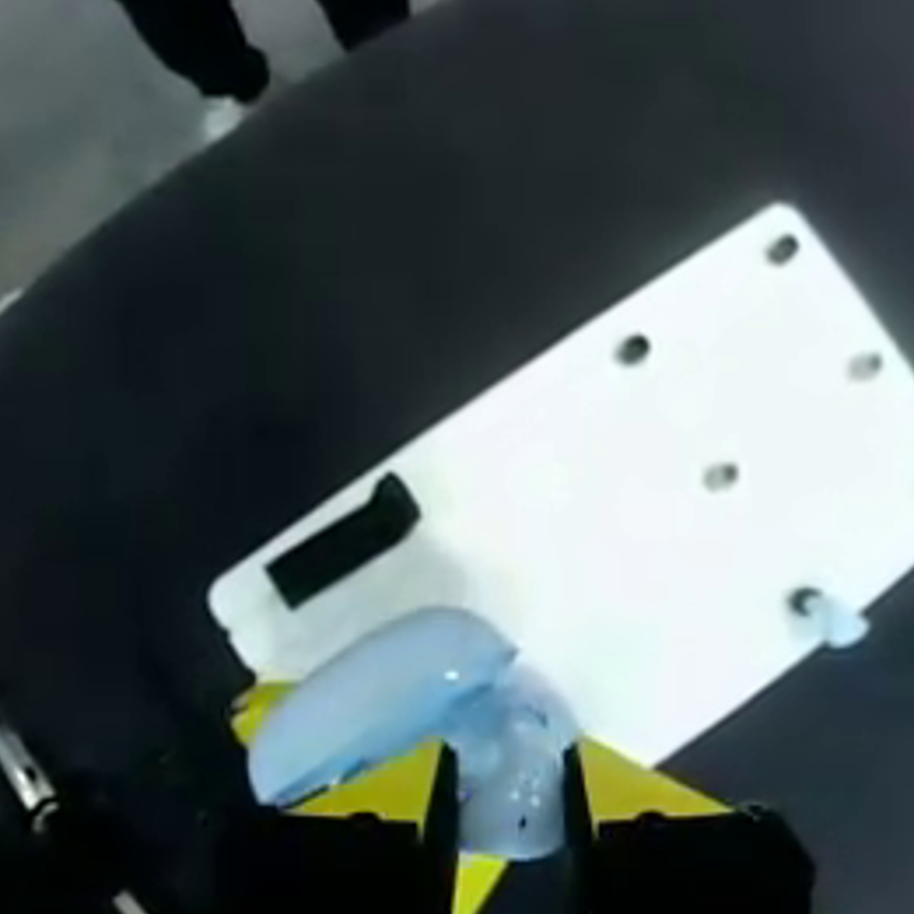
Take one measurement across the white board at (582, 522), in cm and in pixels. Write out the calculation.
True size ≈ 15.9 cm
Opposite edges: (491, 386), (716, 720)
Apparent size = √((716 - 491)² + (720 - 386)²) = 403 px
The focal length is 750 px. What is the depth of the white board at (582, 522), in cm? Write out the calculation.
Distance from the camera = focal length × true size / apparent size = 750 × 15.9 / 403 = 29.6 cm
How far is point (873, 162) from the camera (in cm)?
30.5
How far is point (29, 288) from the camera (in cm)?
30.0
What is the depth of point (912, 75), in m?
0.310
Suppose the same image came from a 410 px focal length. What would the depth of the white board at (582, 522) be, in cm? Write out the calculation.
Distance from the camera = focal length × true size / apparent size = 410 × 15.9 / 403 = 16.2 cm
